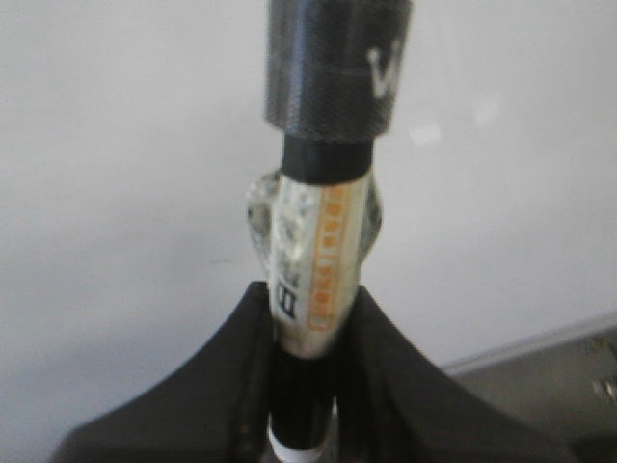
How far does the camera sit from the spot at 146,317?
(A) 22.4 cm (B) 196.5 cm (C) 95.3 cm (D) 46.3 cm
A

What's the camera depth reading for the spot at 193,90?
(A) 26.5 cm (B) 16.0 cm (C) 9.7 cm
B

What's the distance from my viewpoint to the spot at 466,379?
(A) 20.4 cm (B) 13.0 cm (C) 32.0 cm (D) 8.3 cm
C

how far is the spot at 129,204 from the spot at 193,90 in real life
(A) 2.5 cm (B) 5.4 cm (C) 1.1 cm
B

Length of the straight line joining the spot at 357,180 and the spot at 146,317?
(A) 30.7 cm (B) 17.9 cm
B

